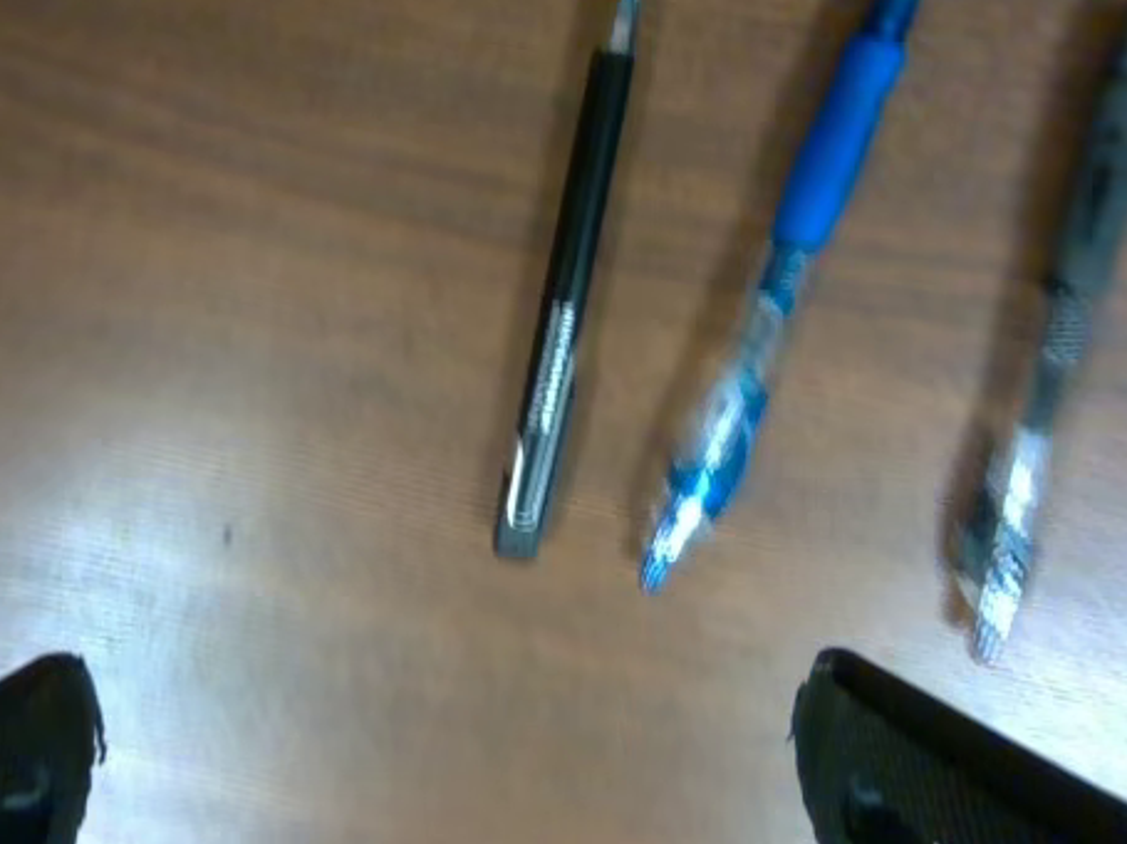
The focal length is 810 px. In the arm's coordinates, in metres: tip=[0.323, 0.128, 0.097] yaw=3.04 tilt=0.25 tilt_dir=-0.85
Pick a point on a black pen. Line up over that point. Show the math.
Black pen: pixel (548, 387)
Going straight down, the gripper lands at: (536, 439)
Offset right in the picture ≈ 0.003 m
Offset up in the picture ≈ 0.012 m
Picture right, in the arm's axes = (cos(yaw), sin(yaw)) = (cos(3.04), sin(3.04)) = (-0.995, 0.101)
Picture up, in the arm's axes = (-sin(yaw), cos(yaw)) = (-0.101, -0.995)
Move = offset right × picture right + offset up × picture up = 0.003 × (-0.995, 0.101) + 0.012 × (-0.101, -0.995) = (-0.004, -0.012) m
Goal = tip + move = (0.323, 0.128) + (-0.004, -0.012) = (0.319, 0.116) m
Length of the move = √((-0.004)² + (-0.012)²) = 0.013 m
Lined up before moving (within 0.02 m)? 0.013 < 0.02, so yes
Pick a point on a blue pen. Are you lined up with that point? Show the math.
Blue pen: pixel (709, 466)
Going straight down, the gripper lands at: (536, 439)
Offset right in the picture ≈ 0.040 m
Offset up in the picture ≈ -0.004 m
Picture right, in the arm's axes = (cos(yaw), sin(yaw)) = (cos(3.04), sin(3.04)) = (-0.995, 0.101)
Picture up, in the arm's axes = (-sin(yaw), cos(yaw)) = (-0.101, -0.995)
Move = offset right × picture right + offset up × picture up = 0.040 × (-0.995, 0.101) + (-0.004) × (-0.101, -0.995) = (-0.039, 0.008) m
Goal = tip + move = (0.323, 0.128) + (-0.039, 0.008) = (0.284, 0.136) m
Length of the move = √((-0.039)² + 0.008²) = 0.040 m
Lined up (within 0.02 m)? 0.040 ≥ 0.02, so no
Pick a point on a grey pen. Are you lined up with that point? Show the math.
Grey pen: pixel (999, 523)
Going straight down, the gripper lands at: (536, 439)
Offset right in the picture ≈ 0.104 m
Offset up in the picture ≈ -0.014 m
Picture right, in the arm's axes = (cos(yaw), sin(yaw)) = (cos(3.04), sin(3.04)) = (-0.995, 0.101)
Picture up, in the arm's axes = (-sin(yaw), cos(yaw)) = (-0.101, -0.995)
Move = offset right × picture right + offset up × picture up = 0.104 × (-0.995, 0.101) + (-0.014) × (-0.101, -0.995) = (-0.102, 0.024) m
Goal = tip + move = (0.323, 0.128) + (-0.102, 0.024) = (0.221, 0.152) m
Length of the move = √((-0.102)² + 0.024²) = 0.105 m
Lined up (within 0.02 m)? 0.105 ≥ 0.02, so no
